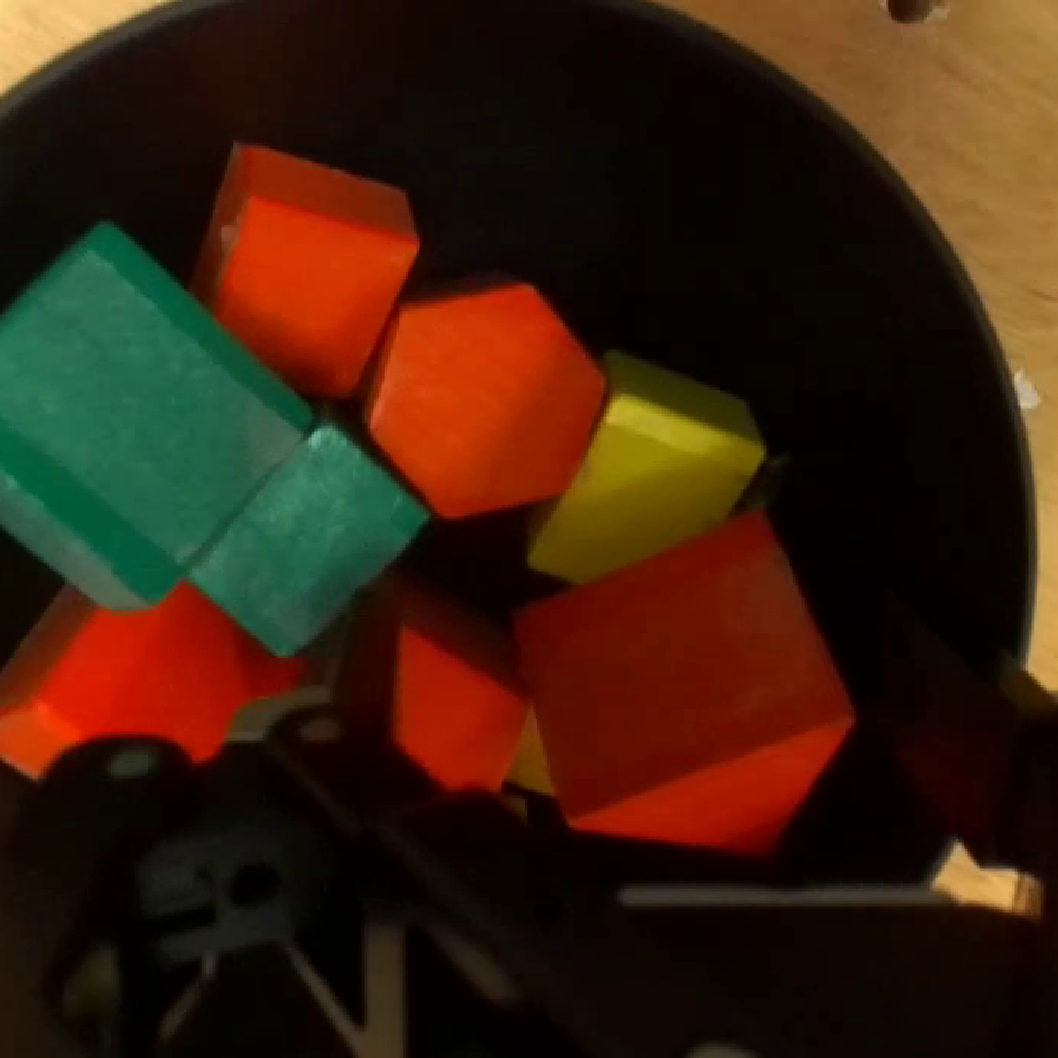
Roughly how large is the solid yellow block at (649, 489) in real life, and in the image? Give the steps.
Real size ~ 3.4 cm
Endpoints: (615, 570), (695, 383)
Size in the image = sqrt((695 - 615)**2 + (570 - 383)**2) = 203 px
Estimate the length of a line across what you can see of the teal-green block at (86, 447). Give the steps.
Real size ~ 4.0 cm
Endpoints: (9, 532), (209, 315)
Size in the image = sqrt((209 - 9)**2 + (532 - 315)**2) = 295 px
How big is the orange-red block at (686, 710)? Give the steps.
Real size ~ 4.8 cm
Endpoints: (626, 568), (745, 849)
Size in the image = sqrt((745 - 626)**2 + (849 - 568)**2) = 305 px
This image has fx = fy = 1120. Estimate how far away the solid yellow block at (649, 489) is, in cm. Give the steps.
Depth = focal length * real size / size in the image = 1120 * 3.4 / 203 = 18.8 cm
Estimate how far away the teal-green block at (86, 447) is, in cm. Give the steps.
Depth = focal length * real size / size in the image = 1120 * 4.0 / 295 = 15.2 cm
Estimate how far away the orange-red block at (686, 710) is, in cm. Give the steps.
Depth = focal length * real size / size in the image = 1120 * 4.8 / 305 = 17.6 cm
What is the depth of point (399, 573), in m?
0.200
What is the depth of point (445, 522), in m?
0.208
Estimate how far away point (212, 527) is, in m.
0.162
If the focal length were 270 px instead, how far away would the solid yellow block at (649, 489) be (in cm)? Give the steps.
Depth = focal length * real size / size in the image = 270 * 3.4 / 203 = 4.5 cm
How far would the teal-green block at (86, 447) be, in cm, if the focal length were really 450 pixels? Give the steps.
Depth = focal length * real size / size in the image = 450 * 4.0 / 295 = 6.1 cm
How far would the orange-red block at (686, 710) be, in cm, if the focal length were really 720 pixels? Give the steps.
Depth = focal length * real size / size in the image = 720 * 4.8 / 305 = 11.3 cm
